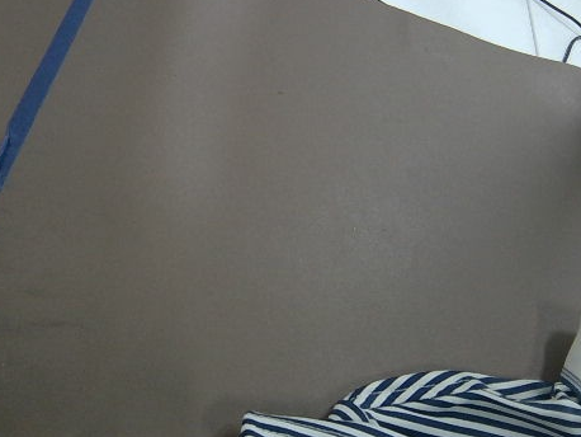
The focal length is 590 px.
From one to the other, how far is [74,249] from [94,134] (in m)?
0.064

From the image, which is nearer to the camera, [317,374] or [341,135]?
[317,374]

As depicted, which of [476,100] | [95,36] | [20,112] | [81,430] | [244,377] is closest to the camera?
[81,430]

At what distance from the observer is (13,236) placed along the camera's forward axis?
0.243 m

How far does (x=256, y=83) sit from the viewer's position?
1.108ft

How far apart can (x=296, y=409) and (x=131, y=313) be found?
0.080 meters

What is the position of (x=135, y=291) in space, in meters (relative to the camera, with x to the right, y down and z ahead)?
(-0.067, 0.031, 0.250)

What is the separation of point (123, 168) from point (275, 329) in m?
0.105

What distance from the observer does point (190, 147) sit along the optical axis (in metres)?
0.299

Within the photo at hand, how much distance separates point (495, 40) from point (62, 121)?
20.21 inches

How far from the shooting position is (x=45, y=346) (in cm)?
22.6

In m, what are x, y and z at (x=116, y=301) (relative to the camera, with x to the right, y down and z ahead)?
(-0.074, 0.035, 0.245)

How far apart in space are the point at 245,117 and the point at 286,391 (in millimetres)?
149

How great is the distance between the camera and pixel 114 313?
0.242 meters

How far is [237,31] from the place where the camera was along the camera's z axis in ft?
1.164

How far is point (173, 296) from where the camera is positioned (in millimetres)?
255

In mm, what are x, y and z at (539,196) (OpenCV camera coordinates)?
(150, -13, 368)

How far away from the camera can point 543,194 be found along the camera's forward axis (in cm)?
37.0

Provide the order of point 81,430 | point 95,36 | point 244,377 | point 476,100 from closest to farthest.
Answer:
point 81,430 < point 244,377 < point 95,36 < point 476,100

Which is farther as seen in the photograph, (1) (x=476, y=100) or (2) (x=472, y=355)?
(1) (x=476, y=100)

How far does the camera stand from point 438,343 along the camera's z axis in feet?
0.948

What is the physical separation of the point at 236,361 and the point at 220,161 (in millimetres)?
104
